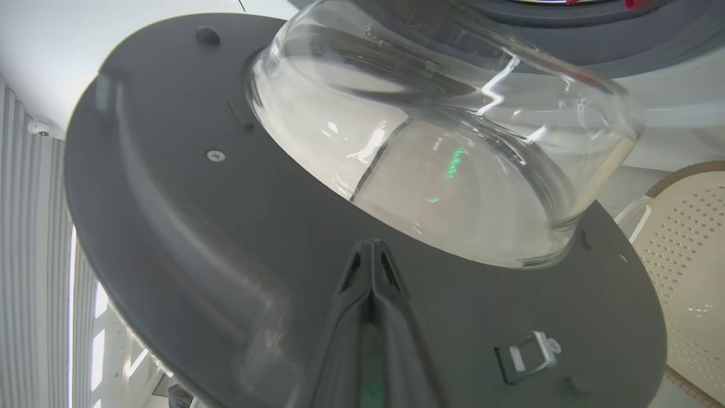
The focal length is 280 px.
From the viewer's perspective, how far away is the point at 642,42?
250mm

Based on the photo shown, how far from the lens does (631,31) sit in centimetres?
25.1

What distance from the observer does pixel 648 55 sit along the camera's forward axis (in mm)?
249
